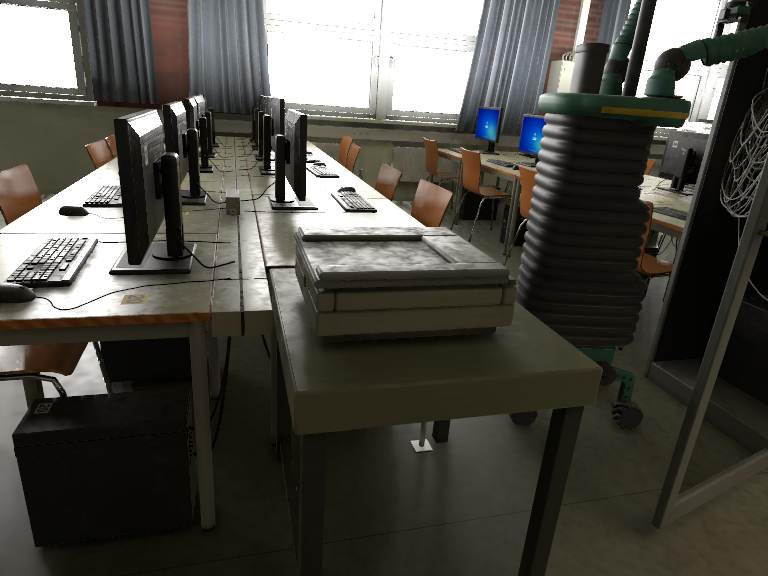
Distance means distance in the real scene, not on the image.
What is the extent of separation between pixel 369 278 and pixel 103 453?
912 millimetres

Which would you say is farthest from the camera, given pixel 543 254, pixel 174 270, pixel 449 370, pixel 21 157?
pixel 21 157

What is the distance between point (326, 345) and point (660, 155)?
26.072ft

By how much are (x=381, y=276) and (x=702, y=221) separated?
195.7cm

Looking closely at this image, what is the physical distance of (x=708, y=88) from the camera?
7.396m

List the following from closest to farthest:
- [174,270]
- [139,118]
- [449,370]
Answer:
1. [449,370]
2. [139,118]
3. [174,270]

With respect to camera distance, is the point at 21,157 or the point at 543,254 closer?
the point at 543,254

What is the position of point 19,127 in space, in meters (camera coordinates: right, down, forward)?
(-3.805, -1.676, 5.449)

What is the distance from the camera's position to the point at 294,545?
142.7 cm

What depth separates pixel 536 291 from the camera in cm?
213.1

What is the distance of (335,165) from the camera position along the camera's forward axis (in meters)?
4.183

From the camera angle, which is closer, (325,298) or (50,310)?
(325,298)

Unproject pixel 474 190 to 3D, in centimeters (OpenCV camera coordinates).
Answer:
(87.6, -94.4, 505.5)

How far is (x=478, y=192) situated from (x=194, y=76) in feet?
10.675

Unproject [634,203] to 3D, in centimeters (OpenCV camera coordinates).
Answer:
(94.6, -31.9, 197.2)

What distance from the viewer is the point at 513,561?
60.96 inches

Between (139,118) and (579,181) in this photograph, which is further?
(579,181)

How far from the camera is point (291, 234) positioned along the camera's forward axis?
82.54 inches

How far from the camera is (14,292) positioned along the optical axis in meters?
1.294

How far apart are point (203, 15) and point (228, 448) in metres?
4.978

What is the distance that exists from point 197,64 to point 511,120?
373.5 cm

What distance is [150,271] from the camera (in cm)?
154.3

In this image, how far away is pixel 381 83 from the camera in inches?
244.15
